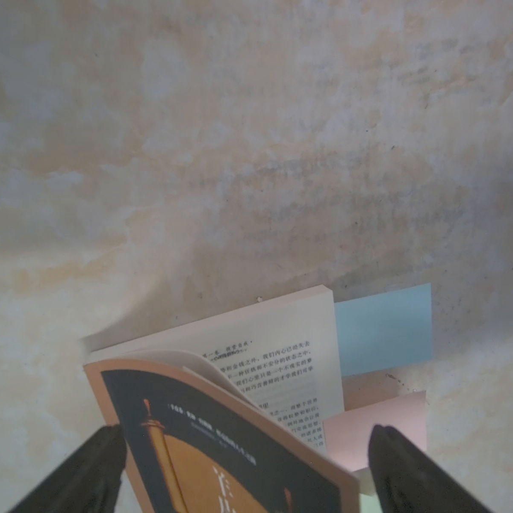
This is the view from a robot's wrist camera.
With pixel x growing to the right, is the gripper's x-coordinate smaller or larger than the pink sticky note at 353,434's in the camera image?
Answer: smaller
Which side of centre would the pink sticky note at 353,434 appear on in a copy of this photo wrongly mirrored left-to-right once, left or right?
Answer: left
